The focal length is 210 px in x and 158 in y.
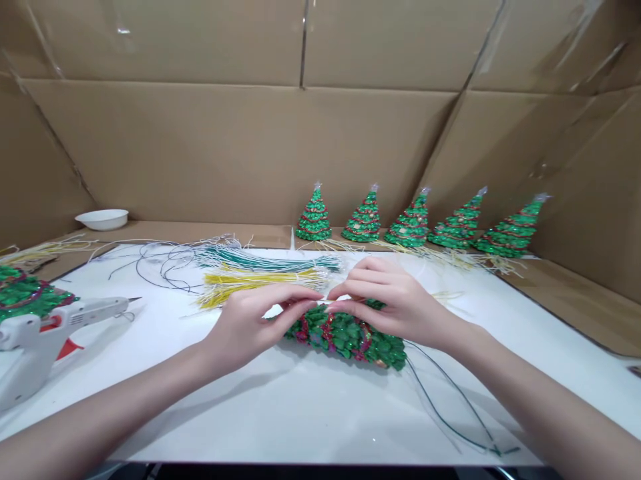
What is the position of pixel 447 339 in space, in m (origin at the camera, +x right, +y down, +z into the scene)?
(0.102, 0.108, 0.189)

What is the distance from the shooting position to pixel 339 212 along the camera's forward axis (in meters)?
0.661

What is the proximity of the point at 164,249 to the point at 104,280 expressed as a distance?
13.4 cm

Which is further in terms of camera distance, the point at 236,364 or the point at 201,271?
the point at 201,271

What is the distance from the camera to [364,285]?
0.199 meters

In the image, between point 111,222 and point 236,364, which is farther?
point 111,222

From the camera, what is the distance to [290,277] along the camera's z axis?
0.366m

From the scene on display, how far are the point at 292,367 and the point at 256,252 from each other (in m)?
0.304

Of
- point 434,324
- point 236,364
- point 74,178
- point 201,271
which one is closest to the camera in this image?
point 236,364

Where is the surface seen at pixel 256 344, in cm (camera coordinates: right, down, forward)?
(-5.5, 11.8, 17.2)

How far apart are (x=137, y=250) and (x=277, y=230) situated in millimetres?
353

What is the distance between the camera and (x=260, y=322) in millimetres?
182

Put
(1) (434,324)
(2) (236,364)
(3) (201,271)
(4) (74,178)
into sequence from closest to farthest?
1. (2) (236,364)
2. (1) (434,324)
3. (3) (201,271)
4. (4) (74,178)

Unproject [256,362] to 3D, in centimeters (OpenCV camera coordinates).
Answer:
(-7.7, 19.4, 24.1)

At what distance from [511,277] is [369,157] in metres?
0.480

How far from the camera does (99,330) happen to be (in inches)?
9.62

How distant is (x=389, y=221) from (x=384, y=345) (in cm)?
54.8

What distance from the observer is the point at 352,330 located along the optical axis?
232 mm

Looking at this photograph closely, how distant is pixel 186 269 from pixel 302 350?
0.962 ft

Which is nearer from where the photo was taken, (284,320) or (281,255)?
(284,320)

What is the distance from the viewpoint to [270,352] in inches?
10.07

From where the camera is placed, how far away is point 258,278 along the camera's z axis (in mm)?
353

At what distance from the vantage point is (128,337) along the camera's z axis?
24.1 cm
